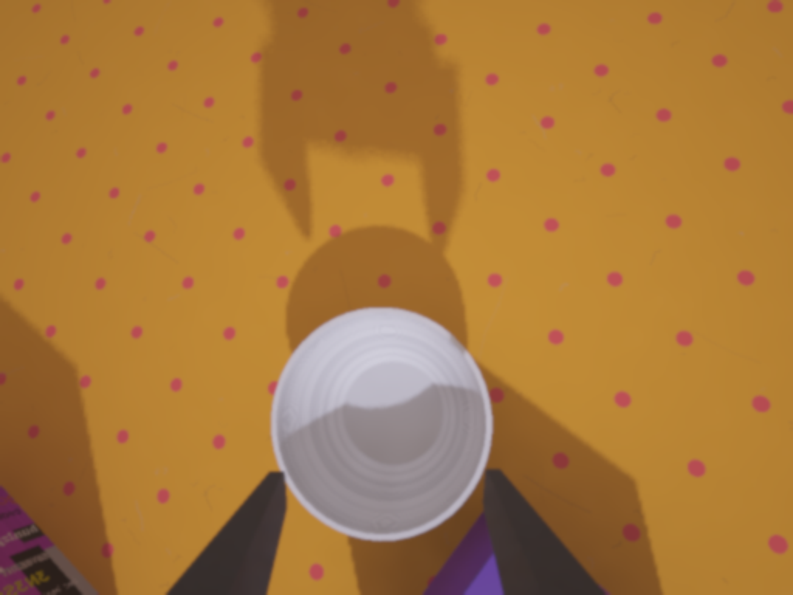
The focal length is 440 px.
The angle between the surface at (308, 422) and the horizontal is 59°.
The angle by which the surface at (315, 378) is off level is 61°.
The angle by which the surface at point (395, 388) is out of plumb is 90°.
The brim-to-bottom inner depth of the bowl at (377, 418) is 1.5 inches.
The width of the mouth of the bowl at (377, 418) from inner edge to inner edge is 3.5 inches.
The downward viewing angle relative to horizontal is 76°.
